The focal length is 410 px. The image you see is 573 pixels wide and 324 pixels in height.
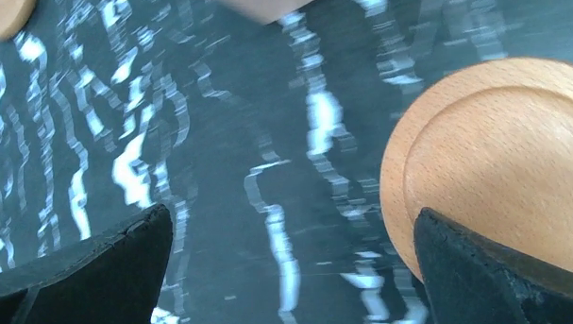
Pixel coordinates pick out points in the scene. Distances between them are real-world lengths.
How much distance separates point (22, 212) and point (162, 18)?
0.18m

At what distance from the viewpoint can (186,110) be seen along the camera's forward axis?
0.22m

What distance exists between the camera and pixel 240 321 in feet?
0.65

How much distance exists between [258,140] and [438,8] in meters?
0.10

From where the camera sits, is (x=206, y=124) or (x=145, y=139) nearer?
(x=206, y=124)

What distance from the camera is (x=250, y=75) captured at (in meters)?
0.20

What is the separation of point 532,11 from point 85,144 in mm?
250

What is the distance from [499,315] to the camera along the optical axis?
86mm

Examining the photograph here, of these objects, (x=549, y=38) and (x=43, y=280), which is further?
(x=549, y=38)

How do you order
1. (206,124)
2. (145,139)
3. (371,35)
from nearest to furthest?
(371,35) < (206,124) < (145,139)

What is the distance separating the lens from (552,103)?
5.08 inches

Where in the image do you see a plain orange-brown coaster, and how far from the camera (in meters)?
[529, 164], 0.132 meters

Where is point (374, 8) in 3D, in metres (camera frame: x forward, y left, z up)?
(0.168, -0.036, 0.063)

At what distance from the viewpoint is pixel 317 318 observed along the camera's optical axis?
17.7cm

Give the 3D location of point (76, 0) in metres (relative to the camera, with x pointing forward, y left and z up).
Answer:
(0.270, 0.137, 0.106)

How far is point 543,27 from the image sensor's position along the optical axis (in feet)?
0.45

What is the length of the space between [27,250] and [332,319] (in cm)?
23.6

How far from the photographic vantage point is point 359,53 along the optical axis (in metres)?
0.17
